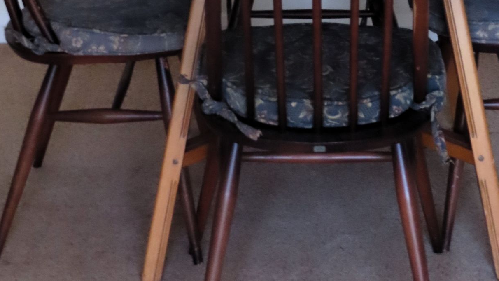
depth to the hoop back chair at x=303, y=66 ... 6.8 feet.
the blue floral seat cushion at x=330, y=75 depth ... 6.7 feet.
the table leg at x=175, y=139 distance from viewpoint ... 7.2 feet.
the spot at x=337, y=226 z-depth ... 8.0 feet.
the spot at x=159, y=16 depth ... 7.5 feet.
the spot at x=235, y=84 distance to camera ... 6.6 feet.
